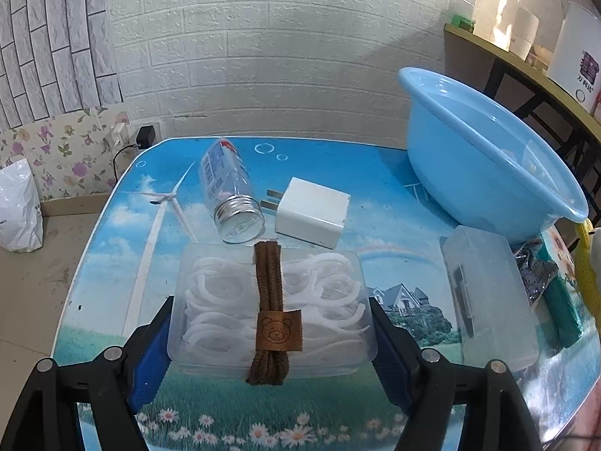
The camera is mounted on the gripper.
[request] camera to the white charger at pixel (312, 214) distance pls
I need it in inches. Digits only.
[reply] 6.6
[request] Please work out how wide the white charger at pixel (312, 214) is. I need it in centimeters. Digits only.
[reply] 4.5
